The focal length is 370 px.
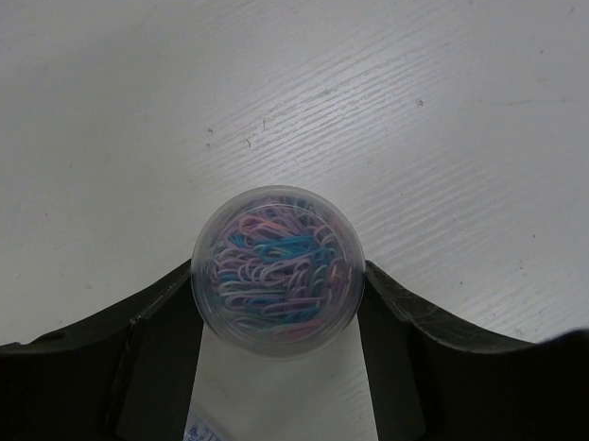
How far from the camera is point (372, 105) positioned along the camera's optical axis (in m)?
0.17

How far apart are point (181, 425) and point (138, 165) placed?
116 mm

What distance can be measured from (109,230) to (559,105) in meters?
0.22

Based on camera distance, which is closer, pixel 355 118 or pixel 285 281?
pixel 285 281

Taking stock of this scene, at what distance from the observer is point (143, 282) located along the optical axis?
0.574 ft

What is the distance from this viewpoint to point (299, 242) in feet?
0.43

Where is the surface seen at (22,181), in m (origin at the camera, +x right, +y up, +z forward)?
(-0.131, 0.019, 0.176)

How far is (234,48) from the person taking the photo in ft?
0.58

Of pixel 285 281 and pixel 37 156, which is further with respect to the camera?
pixel 37 156

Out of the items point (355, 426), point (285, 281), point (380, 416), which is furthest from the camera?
point (355, 426)

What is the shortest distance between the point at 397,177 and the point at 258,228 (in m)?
0.08

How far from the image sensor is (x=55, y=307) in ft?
0.57

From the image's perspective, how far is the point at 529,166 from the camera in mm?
173

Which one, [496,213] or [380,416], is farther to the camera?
[496,213]

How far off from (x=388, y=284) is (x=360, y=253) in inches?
1.86

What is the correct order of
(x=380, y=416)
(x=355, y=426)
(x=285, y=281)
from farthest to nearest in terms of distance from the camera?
(x=355, y=426) → (x=285, y=281) → (x=380, y=416)

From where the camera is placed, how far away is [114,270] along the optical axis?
175mm

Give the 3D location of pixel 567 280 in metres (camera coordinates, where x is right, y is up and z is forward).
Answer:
(0.129, -0.029, 0.172)

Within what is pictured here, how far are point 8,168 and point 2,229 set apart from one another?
3.0 cm

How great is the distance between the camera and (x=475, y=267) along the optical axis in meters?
0.17

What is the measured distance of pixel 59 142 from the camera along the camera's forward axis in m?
0.18

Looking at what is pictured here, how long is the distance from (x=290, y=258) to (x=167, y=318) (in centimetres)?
4.6

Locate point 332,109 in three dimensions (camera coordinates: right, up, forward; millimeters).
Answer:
(18, 53, 175)
